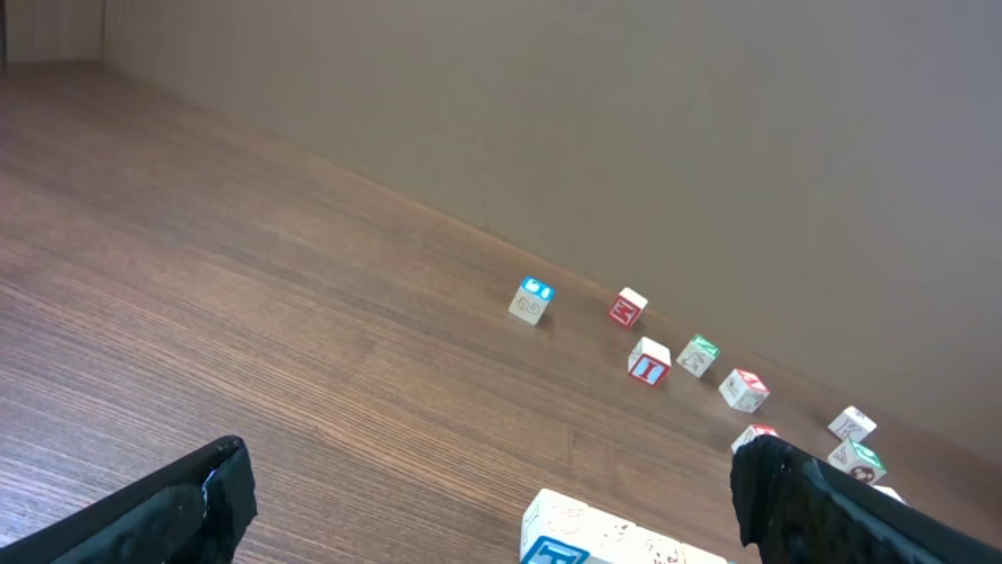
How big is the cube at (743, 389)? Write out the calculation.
Actual size ≈ 4.0 cm
Edges: (729, 405), (756, 377)
Size in the image = √((756 - 729)² + (405 - 377)²) = 39 px
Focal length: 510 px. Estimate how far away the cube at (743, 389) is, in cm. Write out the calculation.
Distance = focal length × actual size / size in the image = 510 × 4.0 / 39 = 52.3 cm
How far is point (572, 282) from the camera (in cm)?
61.0
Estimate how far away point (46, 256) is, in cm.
32.2
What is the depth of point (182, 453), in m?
0.253
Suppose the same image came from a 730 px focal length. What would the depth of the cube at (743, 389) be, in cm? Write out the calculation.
Distance = focal length × actual size / size in the image = 730 × 4.0 / 39 = 74.9 cm
